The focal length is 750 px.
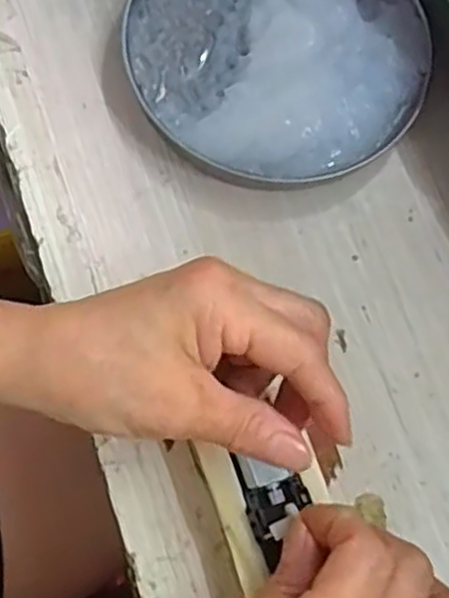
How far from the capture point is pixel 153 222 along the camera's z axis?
0.35 metres

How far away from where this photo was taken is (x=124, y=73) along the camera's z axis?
1.175 feet

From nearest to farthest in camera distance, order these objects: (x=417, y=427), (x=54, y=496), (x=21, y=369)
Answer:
(x=21, y=369) < (x=417, y=427) < (x=54, y=496)

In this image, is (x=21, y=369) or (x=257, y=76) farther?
(x=257, y=76)

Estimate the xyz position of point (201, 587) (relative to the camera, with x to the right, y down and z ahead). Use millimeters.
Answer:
(-10, 116, 309)

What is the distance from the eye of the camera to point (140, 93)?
0.36 m

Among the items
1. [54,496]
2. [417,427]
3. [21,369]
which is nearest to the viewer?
[21,369]

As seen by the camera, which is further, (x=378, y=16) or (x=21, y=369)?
(x=378, y=16)

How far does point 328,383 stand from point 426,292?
11.2cm

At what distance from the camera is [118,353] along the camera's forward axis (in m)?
0.23

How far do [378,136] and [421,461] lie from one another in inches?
5.77

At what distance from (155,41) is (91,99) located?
4.5cm

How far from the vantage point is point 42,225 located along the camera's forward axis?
13.28 inches

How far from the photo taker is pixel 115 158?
1.145 feet

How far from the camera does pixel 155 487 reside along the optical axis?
12.55 inches

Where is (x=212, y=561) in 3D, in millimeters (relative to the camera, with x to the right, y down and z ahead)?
(-5, 107, 313)

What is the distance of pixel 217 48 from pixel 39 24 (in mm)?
90

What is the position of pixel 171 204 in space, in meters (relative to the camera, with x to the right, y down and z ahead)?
(-0.025, -0.044, 0.348)

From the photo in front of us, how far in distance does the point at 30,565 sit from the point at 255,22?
0.33 metres

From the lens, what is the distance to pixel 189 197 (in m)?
0.35

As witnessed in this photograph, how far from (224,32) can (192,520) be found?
231mm

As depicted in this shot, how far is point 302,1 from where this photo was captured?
35.7 cm

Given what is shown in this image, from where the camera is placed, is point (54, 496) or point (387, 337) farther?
point (54, 496)
